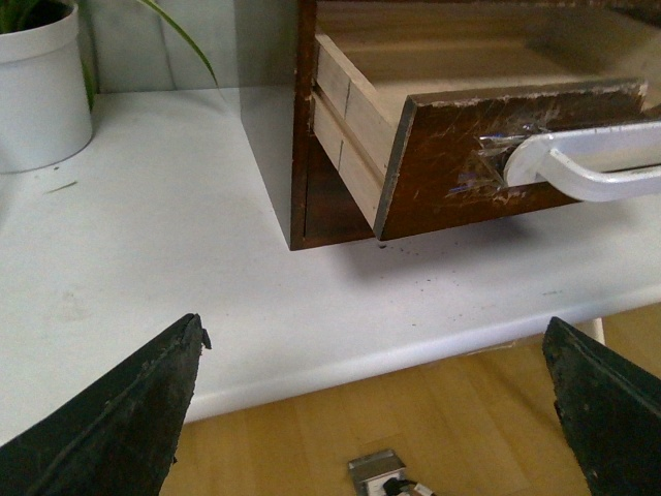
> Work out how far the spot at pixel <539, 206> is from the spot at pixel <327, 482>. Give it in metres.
0.803
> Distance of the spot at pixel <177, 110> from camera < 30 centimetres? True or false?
False
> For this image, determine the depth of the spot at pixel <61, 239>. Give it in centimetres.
34.6
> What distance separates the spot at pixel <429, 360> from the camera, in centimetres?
30.6
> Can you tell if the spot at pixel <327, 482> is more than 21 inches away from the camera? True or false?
True
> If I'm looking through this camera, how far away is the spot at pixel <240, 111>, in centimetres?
53.1
